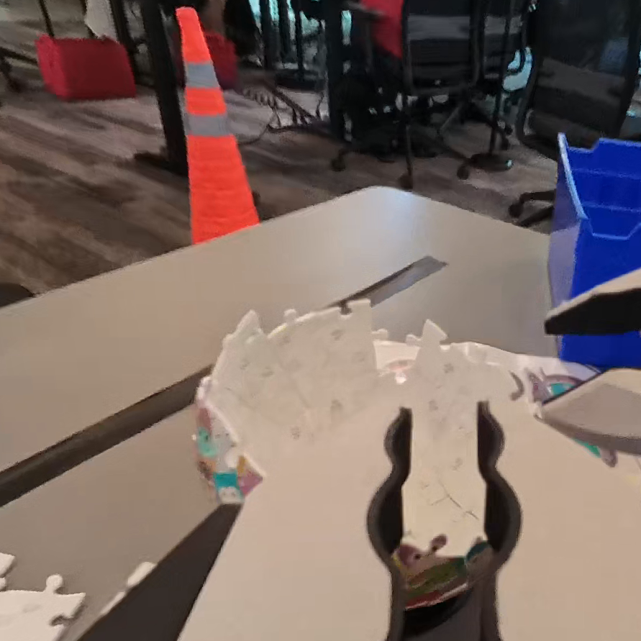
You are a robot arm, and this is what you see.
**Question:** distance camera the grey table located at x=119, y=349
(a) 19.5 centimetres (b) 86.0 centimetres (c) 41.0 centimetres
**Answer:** c

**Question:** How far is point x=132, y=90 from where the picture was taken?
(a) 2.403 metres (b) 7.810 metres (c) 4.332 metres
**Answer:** c

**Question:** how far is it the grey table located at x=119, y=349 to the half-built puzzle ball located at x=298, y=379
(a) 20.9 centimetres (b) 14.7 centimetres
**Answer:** a

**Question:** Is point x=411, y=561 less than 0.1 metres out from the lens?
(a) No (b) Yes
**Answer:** a

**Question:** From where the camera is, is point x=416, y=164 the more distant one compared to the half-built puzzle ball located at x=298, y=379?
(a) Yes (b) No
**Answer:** a

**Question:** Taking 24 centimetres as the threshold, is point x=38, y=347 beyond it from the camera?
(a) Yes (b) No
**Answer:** a

